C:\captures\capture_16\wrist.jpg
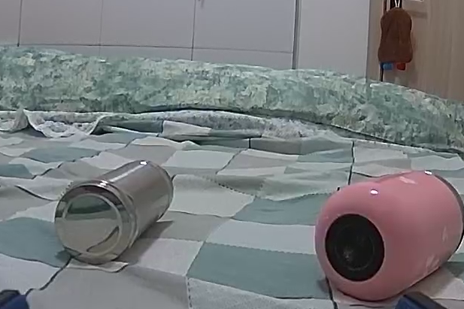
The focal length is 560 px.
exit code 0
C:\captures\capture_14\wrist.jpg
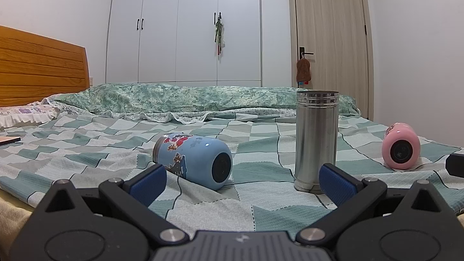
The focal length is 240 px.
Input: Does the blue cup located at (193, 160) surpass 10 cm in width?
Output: no
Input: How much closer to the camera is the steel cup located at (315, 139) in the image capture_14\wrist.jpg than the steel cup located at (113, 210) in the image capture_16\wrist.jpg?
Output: 8.9 cm
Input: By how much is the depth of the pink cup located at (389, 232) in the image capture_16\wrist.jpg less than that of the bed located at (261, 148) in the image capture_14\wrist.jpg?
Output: 25.0 cm
